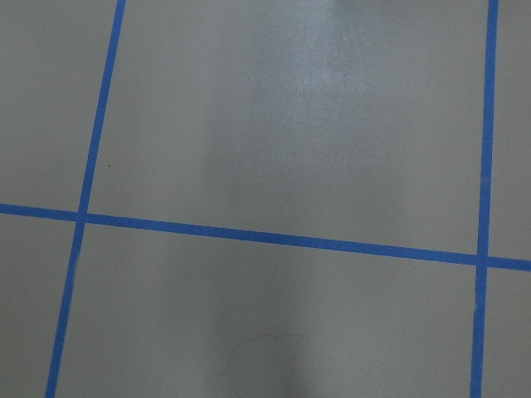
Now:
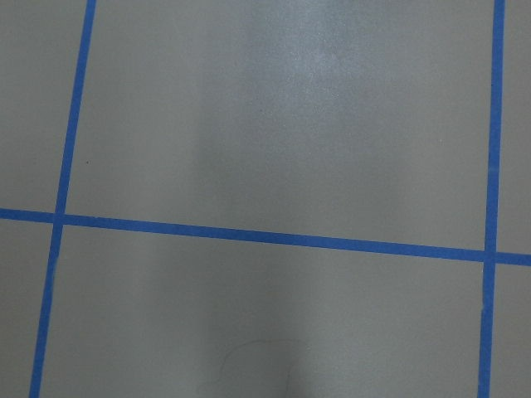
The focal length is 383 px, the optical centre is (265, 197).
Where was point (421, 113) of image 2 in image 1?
[418, 126]
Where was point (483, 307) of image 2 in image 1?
[475, 307]
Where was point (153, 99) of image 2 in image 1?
[172, 109]
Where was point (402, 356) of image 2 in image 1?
[399, 352]
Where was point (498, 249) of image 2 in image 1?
[489, 254]
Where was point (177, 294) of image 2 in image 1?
[189, 290]
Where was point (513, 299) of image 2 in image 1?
[504, 301]
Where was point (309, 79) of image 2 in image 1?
[316, 93]
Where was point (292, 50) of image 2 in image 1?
[301, 68]
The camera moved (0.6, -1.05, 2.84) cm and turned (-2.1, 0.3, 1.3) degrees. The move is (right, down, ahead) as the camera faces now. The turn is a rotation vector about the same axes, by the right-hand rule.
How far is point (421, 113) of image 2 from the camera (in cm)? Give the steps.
Match in image 1: (418, 126)
Lens distortion: small
Corrected for the turn = (418, 126) rotated by (2.1, -0.3, -1.3) degrees = (415, 108)
Shift in x = 415 - 421 = -6 px, too small to triangulate
Depth by eye ≈ 35.8 cm
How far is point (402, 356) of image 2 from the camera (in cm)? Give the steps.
Match in image 1: (399, 352)
Lens distortion: small
Corrected for the turn = (399, 352) rotated by (2.1, -0.3, -1.3) degrees = (398, 333)
Shift in y = 333 - 356 = -23 px
Pixels from centre = 333 - 197 = 136 px
Depth = (focal length * move down - pixels from centre * move ahead) / shift = (383 * (-1.05) - 136 * 2.84) / (-23) = (-402.15 - 386.24) / (-23) = -788.39 / (-23) = 34.3 cm
